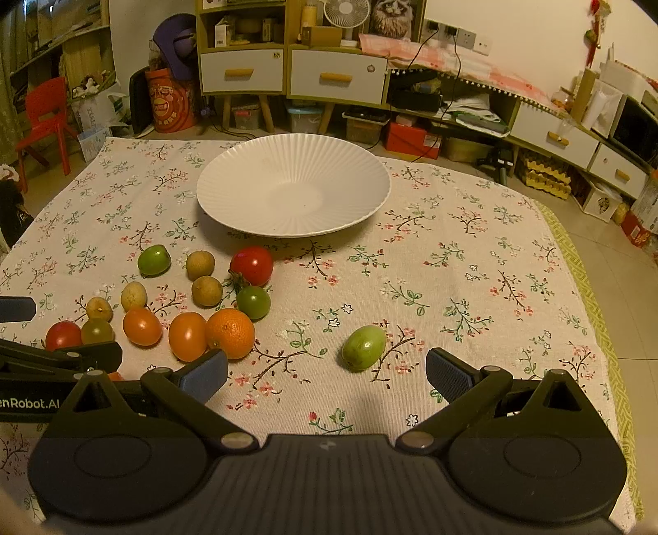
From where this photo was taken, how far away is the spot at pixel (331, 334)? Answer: It's 24.0 cm away.
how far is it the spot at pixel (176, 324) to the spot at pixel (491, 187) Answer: roughly 45.7 cm
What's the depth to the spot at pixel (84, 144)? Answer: That's 103.6 cm.
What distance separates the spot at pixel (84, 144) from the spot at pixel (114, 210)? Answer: Somewhere around 128.4 cm.
